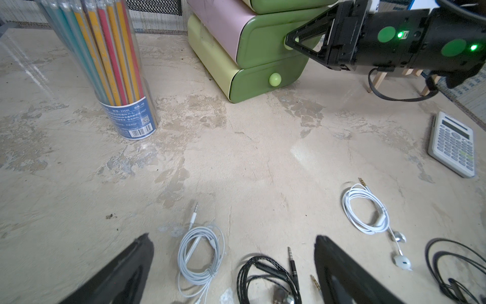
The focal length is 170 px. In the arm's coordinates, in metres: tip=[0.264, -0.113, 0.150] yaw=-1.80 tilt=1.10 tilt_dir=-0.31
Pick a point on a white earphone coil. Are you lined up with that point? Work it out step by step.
White earphone coil: at (193, 247)
Going straight down, the gripper lands at: (217, 261)
Offset right in the image: about -0.030 m
Offset up in the image: about 0.015 m
Image right, in the arm's axes = (cos(yaw), sin(yaw)) = (cos(-1.80), sin(-1.80)) = (-0.227, -0.974)
Image up, in the arm's axes = (-sin(yaw), cos(yaw)) = (0.974, -0.227)
Move = offset right * image right + offset up * image up = -0.030 * (-0.227, -0.974) + 0.015 * (0.974, -0.227) = (0.021, 0.026) m
New position = tip + move = (0.264, -0.113) + (0.021, 0.026) = (0.285, -0.087) m
Distance to move = sqrt(0.021^2 + 0.026^2) = 0.033 m
Lined up (within 0.02 m)? 0.033 >= 0.02, so no
